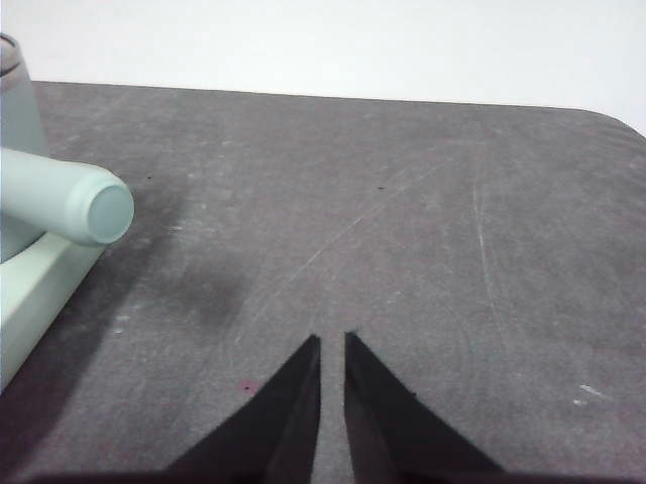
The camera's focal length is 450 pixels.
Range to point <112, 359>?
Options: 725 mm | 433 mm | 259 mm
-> 259 mm
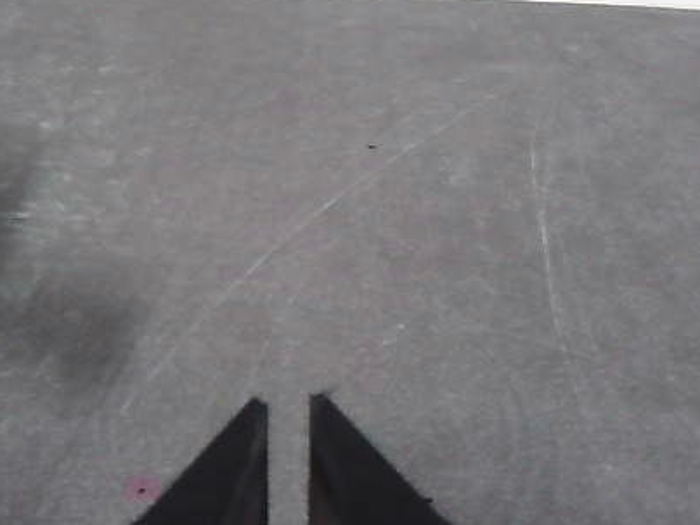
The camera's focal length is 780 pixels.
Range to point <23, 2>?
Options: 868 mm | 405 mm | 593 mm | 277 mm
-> 593 mm
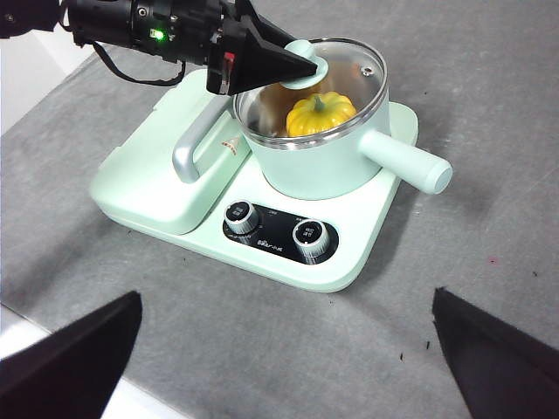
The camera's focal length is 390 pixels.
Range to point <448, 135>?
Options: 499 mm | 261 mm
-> 499 mm
